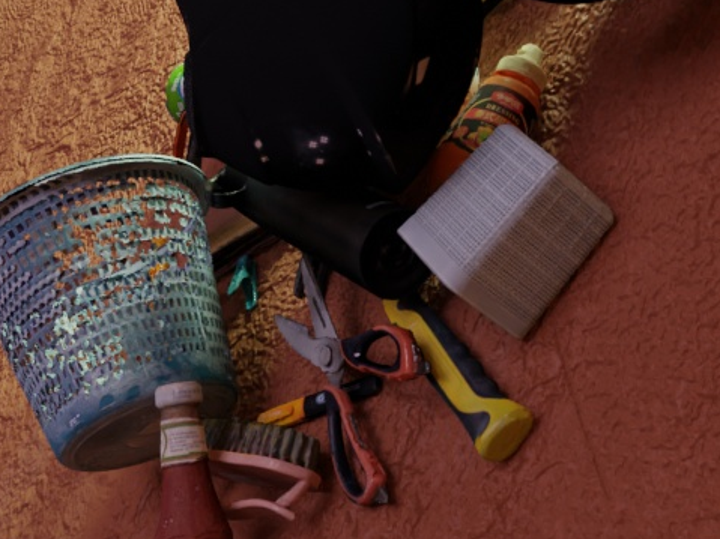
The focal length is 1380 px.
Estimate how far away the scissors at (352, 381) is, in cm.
101.7
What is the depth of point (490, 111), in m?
1.018
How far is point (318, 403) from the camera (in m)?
1.050
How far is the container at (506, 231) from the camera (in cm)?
95.7
